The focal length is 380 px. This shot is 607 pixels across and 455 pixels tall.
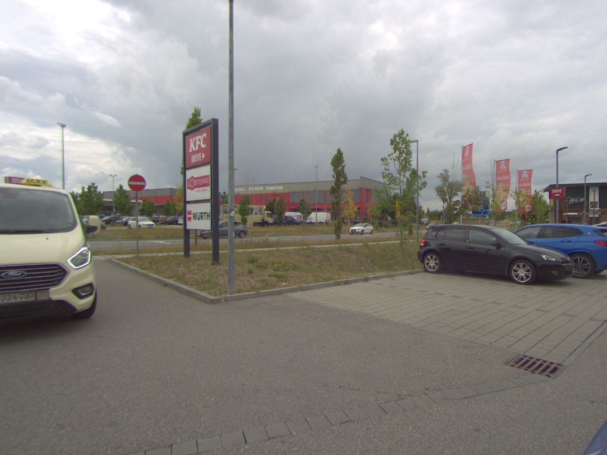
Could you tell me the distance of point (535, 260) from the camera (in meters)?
9.26

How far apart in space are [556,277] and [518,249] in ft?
3.40

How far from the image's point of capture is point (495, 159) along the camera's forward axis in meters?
29.8

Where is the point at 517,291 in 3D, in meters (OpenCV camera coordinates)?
(4.63, 1.33, 8.06)

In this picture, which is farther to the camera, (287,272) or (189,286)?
(287,272)

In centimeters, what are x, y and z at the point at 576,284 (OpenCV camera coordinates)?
(671, 135, 909)

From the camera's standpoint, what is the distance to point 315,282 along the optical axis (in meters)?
8.52

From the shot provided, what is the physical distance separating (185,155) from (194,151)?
2.84 ft

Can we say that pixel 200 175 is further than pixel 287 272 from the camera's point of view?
Yes

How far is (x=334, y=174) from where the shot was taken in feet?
91.1

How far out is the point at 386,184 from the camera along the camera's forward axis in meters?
18.6

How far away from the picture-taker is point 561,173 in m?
21.8

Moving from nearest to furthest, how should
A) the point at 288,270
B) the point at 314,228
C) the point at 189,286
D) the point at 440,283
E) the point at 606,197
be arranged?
the point at 189,286
the point at 440,283
the point at 288,270
the point at 314,228
the point at 606,197

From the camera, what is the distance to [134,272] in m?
10.7

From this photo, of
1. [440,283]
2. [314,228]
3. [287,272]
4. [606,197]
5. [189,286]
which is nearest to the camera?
[189,286]

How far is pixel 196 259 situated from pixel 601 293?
36.8 ft

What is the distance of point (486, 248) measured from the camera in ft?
33.3

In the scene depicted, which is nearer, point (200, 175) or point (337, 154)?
point (200, 175)

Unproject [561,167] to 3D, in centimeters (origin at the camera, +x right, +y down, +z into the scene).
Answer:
(1520, -338, 2176)

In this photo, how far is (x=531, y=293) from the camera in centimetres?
788

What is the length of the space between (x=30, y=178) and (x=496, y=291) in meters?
9.11

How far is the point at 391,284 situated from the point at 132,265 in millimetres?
7314

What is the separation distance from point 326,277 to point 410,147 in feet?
32.2
